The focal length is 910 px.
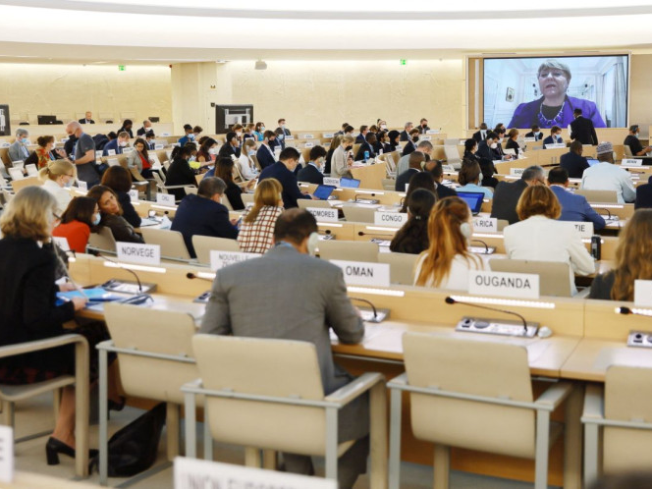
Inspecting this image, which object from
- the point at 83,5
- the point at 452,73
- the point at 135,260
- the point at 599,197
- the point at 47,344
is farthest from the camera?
the point at 452,73

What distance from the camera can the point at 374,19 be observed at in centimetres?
1722

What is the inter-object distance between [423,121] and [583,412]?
58.4ft

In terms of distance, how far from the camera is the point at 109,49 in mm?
17243

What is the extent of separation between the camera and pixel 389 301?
13.5 ft

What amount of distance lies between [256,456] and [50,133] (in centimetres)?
1856

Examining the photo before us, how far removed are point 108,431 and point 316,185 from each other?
5.70m

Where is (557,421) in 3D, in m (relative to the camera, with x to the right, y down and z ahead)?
(0.91, 0.70, 3.58)

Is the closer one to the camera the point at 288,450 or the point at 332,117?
the point at 288,450

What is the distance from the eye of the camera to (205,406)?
334cm

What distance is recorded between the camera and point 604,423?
2.92 metres

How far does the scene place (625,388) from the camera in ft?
9.43

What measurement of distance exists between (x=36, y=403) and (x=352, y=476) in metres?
2.35

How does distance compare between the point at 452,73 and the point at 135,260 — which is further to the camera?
the point at 452,73

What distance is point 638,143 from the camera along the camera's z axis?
15.8 m

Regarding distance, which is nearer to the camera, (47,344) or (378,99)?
(47,344)

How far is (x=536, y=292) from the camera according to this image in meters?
3.82

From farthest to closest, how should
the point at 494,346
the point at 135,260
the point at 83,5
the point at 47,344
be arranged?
the point at 83,5
the point at 135,260
the point at 47,344
the point at 494,346

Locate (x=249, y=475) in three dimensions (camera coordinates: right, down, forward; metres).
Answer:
(-0.13, 0.38, 1.49)

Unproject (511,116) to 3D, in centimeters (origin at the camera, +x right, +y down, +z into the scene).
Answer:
(432, -299, 2118)

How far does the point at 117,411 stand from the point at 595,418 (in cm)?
290

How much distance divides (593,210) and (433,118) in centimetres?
1765

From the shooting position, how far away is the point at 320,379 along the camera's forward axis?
3104mm
